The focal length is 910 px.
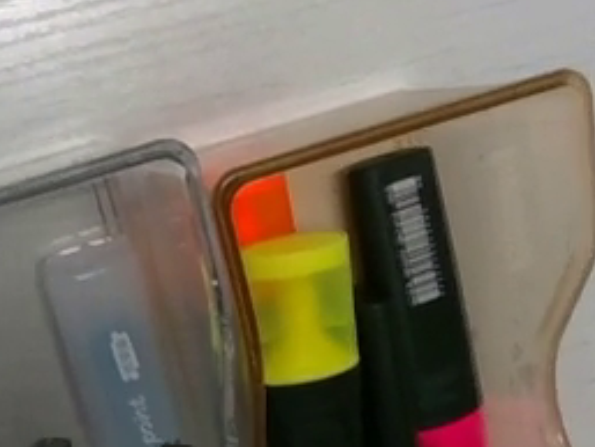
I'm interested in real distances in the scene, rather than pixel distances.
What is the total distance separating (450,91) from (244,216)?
69 mm

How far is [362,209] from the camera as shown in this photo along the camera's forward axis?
0.24 meters

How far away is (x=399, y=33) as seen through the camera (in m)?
0.25

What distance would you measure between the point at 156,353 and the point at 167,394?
0.040ft

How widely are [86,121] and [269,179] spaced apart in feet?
0.15

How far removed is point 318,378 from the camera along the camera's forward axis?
0.22 meters

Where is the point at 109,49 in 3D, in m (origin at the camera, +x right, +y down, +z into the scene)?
(-0.045, -0.041, 0.221)

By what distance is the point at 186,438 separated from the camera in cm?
24.2

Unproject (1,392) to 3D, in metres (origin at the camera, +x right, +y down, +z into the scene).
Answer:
(-0.075, 0.043, 0.221)

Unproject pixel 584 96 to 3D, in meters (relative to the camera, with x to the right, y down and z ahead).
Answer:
(0.077, -0.033, 0.272)

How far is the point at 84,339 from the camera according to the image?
0.23 m

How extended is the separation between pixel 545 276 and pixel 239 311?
0.348 feet

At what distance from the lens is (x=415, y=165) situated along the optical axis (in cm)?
24.2

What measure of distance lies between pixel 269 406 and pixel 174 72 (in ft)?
0.28

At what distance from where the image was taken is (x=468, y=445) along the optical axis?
25.3cm

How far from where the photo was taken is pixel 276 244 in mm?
216

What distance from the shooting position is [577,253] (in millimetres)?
280
